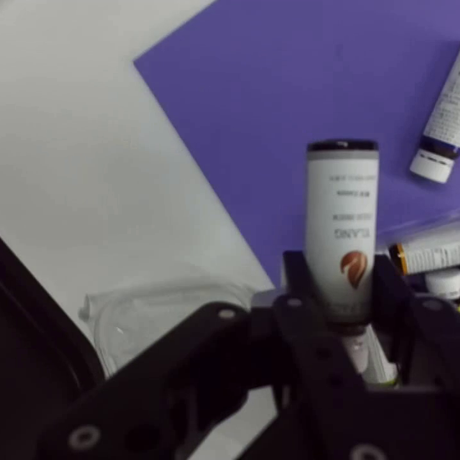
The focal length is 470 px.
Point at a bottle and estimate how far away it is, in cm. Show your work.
Position in the image: (341, 220)
Edges: (337, 322), (343, 141)
Apparent size = sqrt((343 - 337)**2 + (322 - 141)**2) = 181 px
Actual size ~ 5.8 cm
Depth = focal length * actual size / apparent size = 470 * 5.8 / 181 = 15.1 cm
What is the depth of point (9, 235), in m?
0.339
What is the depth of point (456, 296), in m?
0.285
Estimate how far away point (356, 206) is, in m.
0.144
